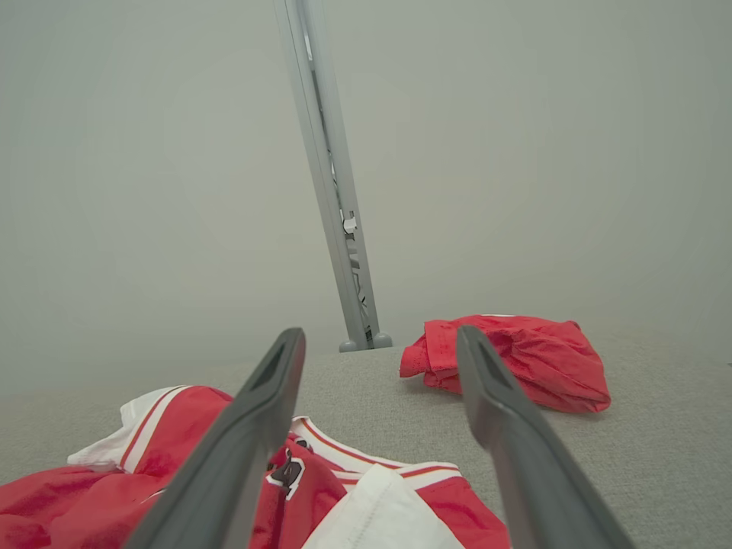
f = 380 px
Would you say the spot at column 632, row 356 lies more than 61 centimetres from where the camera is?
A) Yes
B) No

B)

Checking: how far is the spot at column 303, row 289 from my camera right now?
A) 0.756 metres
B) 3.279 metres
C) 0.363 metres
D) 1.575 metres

A)

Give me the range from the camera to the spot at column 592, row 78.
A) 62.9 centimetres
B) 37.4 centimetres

A)

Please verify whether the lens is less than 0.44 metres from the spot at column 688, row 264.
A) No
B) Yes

A)

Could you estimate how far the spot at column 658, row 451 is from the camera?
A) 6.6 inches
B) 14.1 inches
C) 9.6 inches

C)

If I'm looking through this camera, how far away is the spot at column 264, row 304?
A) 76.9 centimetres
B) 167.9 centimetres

A)

